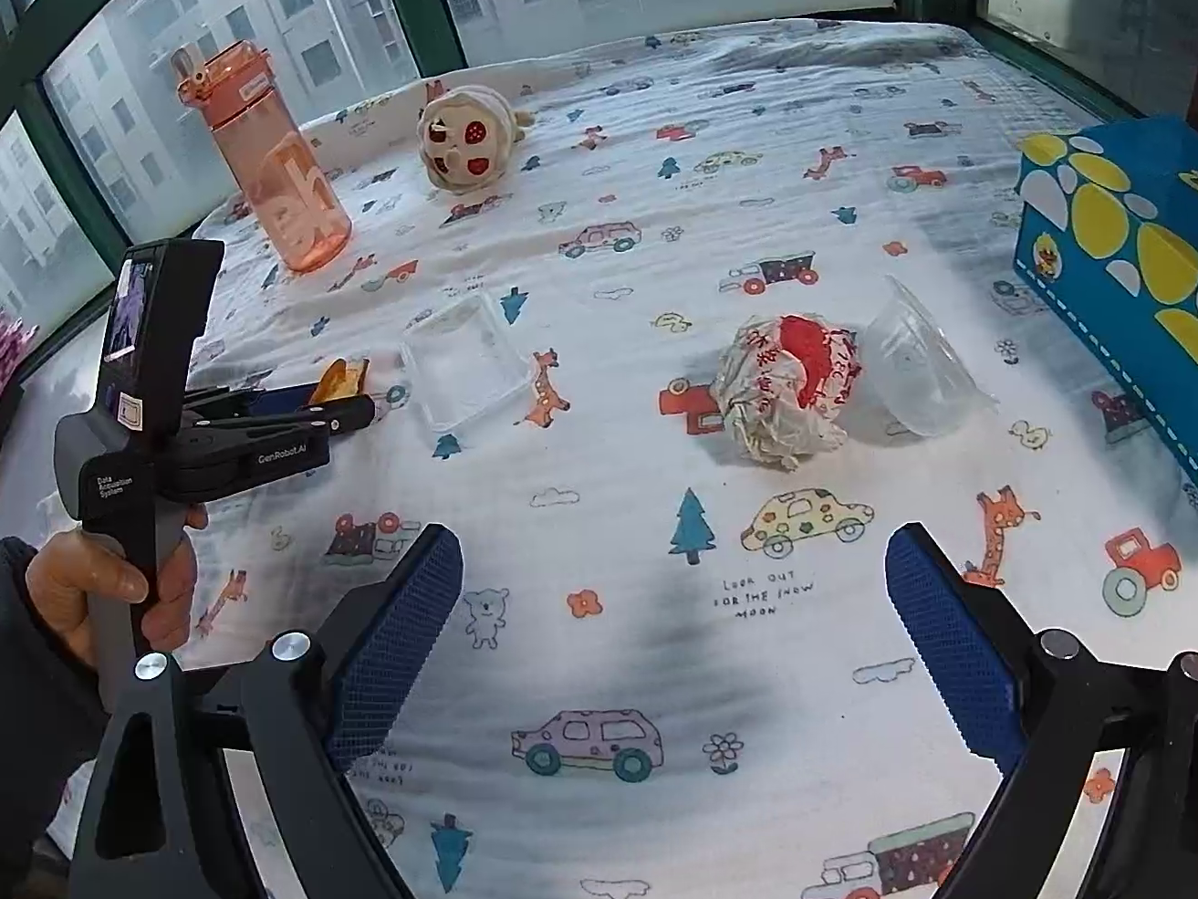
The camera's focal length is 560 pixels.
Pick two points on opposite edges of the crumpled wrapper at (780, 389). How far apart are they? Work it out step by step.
Physical size ≈ 5.3 cm
Edge pixels: (716, 377), (845, 403)
Size in the image = √((845 - 716)² + (403 - 377)²) = 132 px
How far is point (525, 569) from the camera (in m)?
0.21
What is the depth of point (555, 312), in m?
0.31
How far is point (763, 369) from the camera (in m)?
0.21
